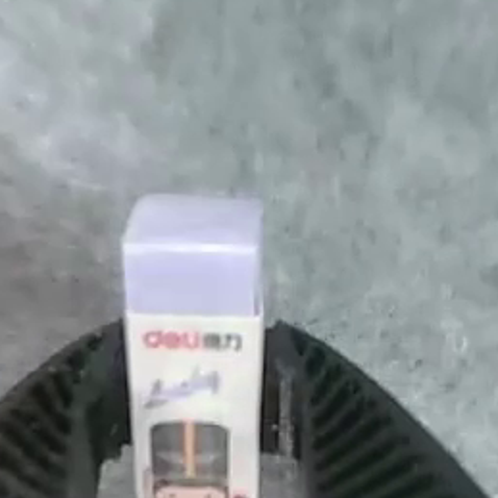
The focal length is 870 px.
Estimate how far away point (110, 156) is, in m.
0.16
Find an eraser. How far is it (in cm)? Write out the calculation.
Location: (193, 252)
Endpoints: (131, 411), (258, 411)
Apparent span = 258 - 131 = 127 px
Actual span ~ 1.8 cm
Depth = focal length * actual span / apparent span = 870 * 1.8 / 127 = 12.3 cm
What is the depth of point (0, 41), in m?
0.15
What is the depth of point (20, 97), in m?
0.16
